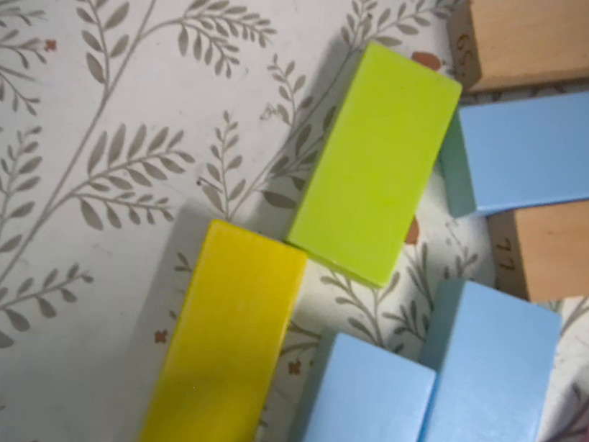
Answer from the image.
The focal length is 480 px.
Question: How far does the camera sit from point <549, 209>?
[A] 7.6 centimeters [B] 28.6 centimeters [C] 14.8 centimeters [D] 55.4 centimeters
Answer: C

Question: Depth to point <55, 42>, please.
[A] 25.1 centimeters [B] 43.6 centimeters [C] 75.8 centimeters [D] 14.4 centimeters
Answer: D

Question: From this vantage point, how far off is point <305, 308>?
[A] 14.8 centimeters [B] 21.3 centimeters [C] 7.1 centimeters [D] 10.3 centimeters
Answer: A

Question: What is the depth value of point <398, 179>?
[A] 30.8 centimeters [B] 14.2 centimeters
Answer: B

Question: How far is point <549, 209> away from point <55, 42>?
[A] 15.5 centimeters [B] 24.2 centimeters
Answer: A

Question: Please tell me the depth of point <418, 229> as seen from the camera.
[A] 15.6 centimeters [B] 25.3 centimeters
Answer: A

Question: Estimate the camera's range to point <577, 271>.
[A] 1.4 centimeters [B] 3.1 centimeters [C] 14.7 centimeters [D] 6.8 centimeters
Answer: C

